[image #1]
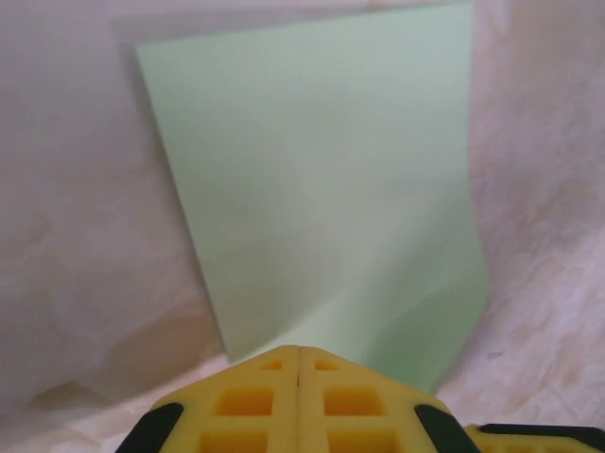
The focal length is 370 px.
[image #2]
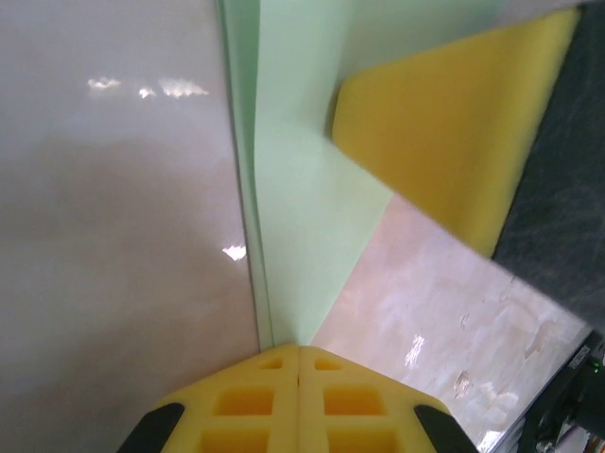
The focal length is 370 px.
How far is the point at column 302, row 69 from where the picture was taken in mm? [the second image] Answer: Somewhere near 72 millimeters.
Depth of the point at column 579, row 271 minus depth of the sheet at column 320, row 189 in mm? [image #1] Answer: The point at column 579, row 271 is 104 millimeters farther back.
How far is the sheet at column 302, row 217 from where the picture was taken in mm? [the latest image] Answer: It's about 83 millimeters away.
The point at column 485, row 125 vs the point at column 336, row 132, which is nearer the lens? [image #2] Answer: The point at column 485, row 125 is closer.
